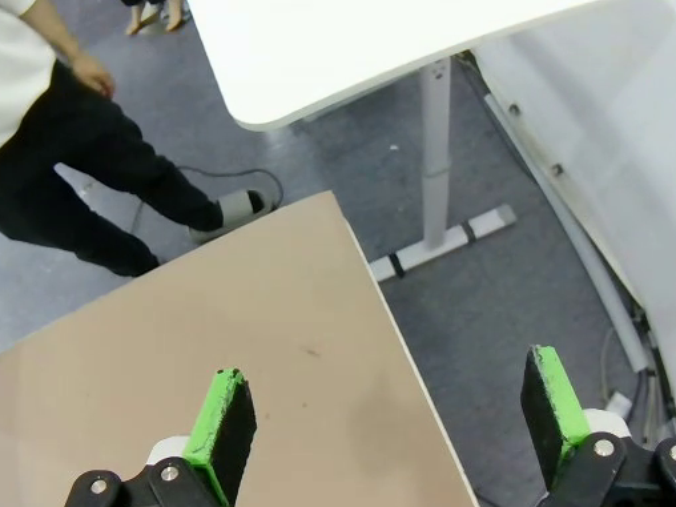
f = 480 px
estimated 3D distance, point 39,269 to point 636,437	211 cm
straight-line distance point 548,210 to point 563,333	40 cm
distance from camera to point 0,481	37 cm
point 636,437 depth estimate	106 cm
